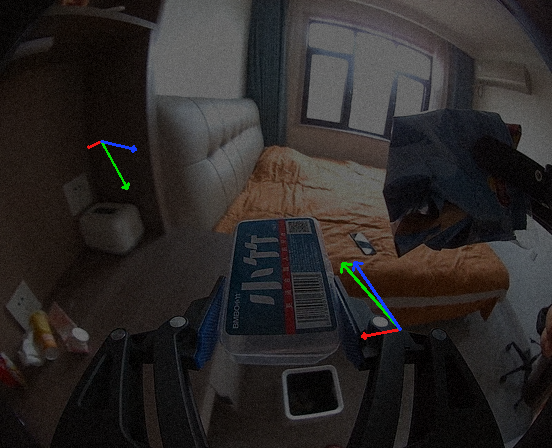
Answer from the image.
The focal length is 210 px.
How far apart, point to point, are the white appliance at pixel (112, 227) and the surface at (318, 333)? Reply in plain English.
The estimated distance from the surface at (318, 333) to the white appliance at pixel (112, 227) is 461 millimeters.
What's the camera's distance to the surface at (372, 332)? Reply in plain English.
The range from the camera to the surface at (372, 332) is 68 millimeters.
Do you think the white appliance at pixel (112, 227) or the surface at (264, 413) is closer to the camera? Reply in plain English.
Of the white appliance at pixel (112, 227) and the surface at (264, 413), the one in front from the camera's view is the white appliance at pixel (112, 227).
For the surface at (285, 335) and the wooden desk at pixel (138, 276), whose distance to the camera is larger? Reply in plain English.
Seen from the camera, of the surface at (285, 335) and the wooden desk at pixel (138, 276) the further one is the wooden desk at pixel (138, 276).
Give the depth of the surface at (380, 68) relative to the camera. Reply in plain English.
The distance between the lens and the surface at (380, 68) is 1698 millimeters.
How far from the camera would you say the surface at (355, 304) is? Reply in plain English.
The camera is separated from the surface at (355, 304) by 87 millimeters.
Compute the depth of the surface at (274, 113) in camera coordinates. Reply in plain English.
Along the camera's viewing axis, the surface at (274, 113) is 2003 millimeters out.
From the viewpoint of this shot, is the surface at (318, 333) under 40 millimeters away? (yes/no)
no
